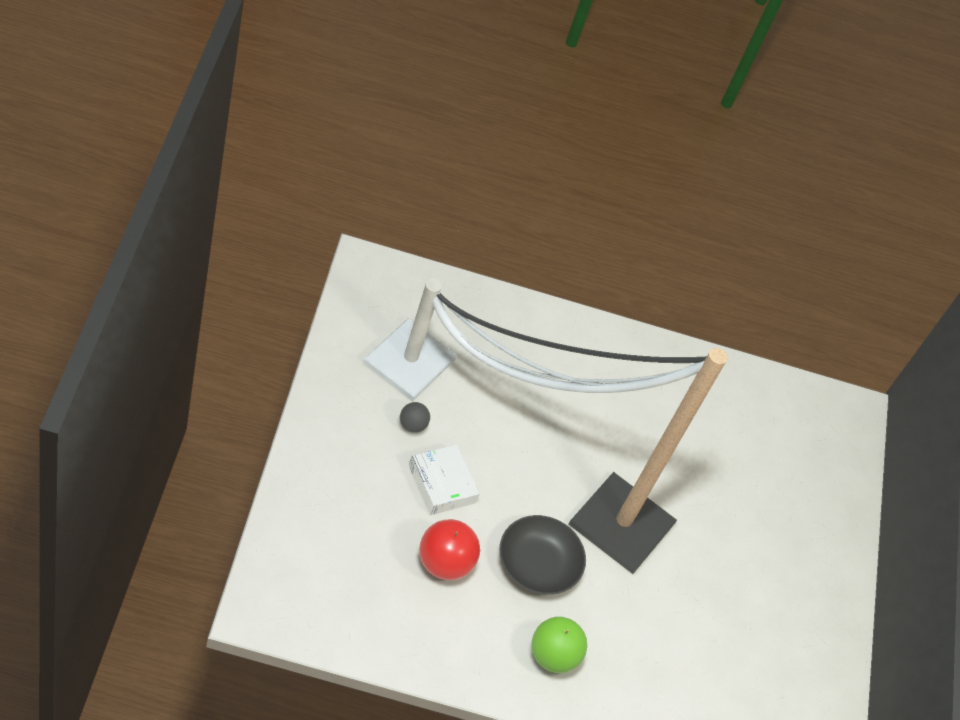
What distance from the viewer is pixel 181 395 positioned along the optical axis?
2834mm

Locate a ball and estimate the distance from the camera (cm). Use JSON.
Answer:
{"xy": [415, 417], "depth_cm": 233.1}

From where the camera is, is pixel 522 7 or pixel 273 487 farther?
pixel 522 7

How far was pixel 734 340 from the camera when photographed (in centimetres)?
346.7

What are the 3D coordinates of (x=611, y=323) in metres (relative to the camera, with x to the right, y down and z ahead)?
(0.198, -0.055, 2.549)

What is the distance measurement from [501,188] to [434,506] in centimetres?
141.3

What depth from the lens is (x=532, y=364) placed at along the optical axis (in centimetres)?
225.0

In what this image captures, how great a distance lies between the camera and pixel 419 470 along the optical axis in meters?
2.298

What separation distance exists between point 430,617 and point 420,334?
400 millimetres

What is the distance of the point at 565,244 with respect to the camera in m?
3.517

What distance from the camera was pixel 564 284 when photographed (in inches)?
136.05

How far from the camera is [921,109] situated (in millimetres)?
3986

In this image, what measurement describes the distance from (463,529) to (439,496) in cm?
8.8

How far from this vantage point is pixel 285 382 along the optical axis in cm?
317.8

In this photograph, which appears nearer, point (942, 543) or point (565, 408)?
point (942, 543)

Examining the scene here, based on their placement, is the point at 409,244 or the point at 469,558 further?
the point at 409,244

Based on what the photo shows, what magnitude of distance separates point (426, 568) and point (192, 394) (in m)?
1.035

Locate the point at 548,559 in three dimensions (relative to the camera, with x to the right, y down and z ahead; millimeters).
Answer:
(93, 270, 2289)
